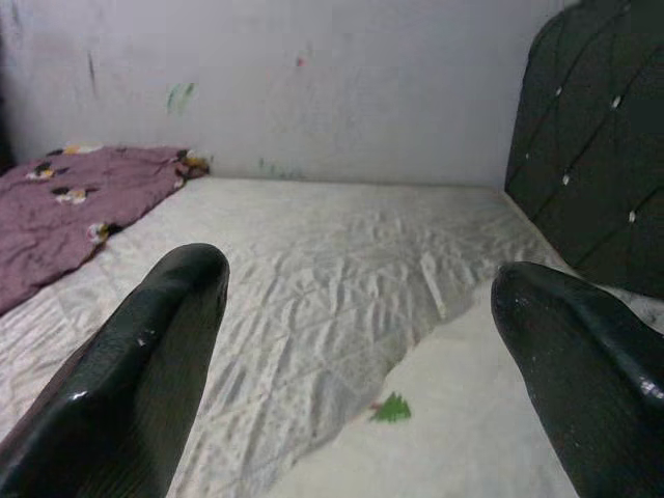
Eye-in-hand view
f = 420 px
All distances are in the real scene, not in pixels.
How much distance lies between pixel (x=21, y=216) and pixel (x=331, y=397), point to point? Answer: 102.1 cm.
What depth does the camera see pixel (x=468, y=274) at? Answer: 90.8 cm.
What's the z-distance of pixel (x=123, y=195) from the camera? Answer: 126.1 cm.
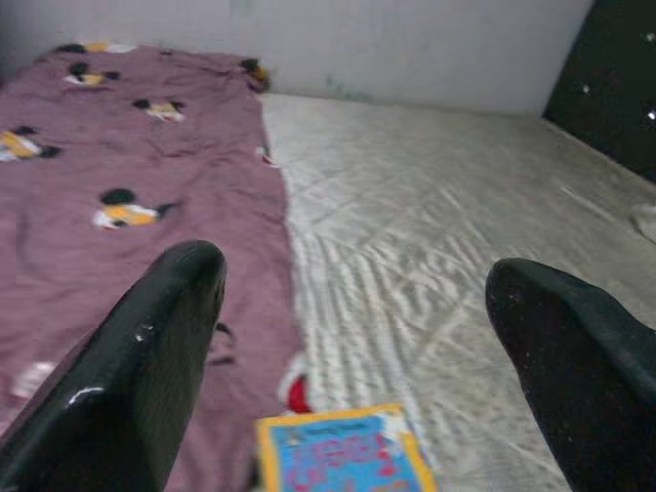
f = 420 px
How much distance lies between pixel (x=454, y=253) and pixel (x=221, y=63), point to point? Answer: 94.2 cm.
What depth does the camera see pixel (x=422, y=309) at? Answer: 60.2 cm.
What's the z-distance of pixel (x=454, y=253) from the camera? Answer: 73.1 cm.
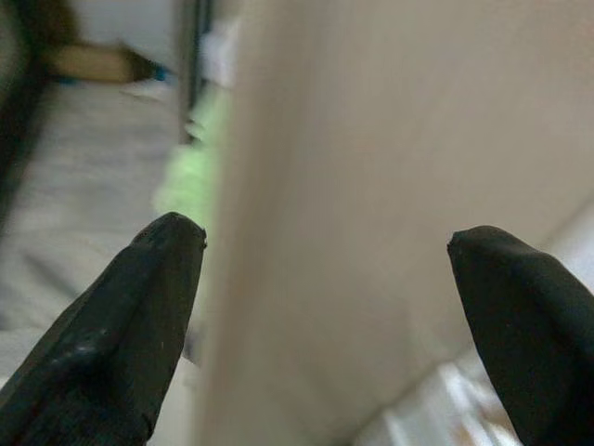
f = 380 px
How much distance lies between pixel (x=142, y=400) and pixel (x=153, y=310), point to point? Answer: 1.6 cm.
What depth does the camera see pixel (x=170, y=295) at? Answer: 7.6 cm.
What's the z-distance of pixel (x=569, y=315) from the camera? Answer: 6.2 cm.
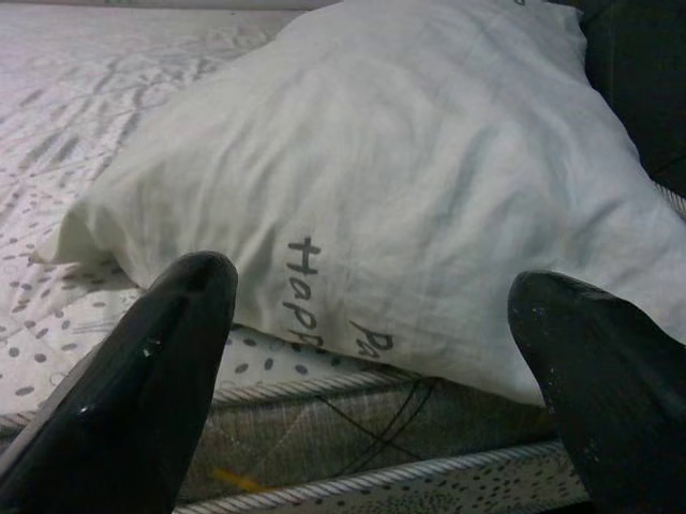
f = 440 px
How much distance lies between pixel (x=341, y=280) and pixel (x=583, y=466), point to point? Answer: 14.1 cm.
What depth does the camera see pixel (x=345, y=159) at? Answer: 20.7 cm.
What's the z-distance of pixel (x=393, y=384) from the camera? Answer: 26.6 cm.
